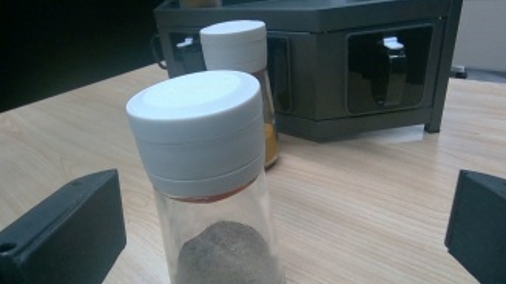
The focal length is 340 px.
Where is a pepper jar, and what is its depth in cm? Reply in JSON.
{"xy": [209, 204], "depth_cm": 15.2}
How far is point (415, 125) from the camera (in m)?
0.407
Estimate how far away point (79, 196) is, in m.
0.075
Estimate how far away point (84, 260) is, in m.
0.075
